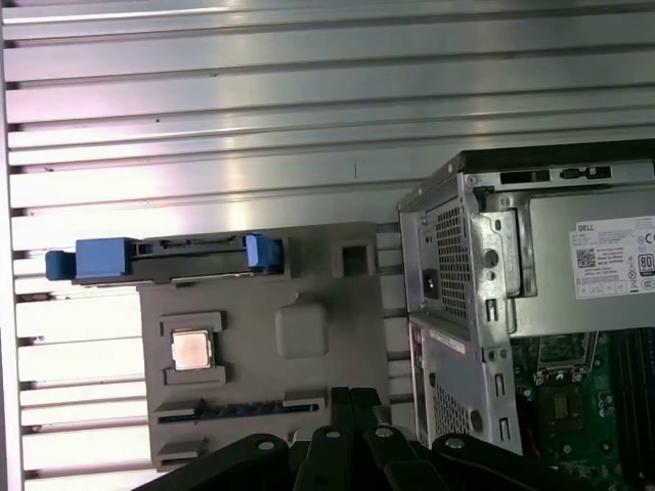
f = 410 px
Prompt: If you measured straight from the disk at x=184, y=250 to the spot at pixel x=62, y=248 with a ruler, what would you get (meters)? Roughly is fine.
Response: Around 0.23 meters.

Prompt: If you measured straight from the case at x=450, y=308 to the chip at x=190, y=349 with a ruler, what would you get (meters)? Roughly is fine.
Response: Around 0.22 meters.

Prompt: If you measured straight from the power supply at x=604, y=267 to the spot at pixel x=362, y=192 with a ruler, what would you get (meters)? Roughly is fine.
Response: Around 0.21 meters.

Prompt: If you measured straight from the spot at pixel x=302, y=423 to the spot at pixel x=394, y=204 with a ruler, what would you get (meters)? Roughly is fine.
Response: Around 0.22 meters.

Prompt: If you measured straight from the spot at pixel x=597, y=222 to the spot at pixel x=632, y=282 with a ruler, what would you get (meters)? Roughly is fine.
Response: Around 0.04 meters.

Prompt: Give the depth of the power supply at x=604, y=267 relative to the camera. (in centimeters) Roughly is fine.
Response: Around 22 centimeters.

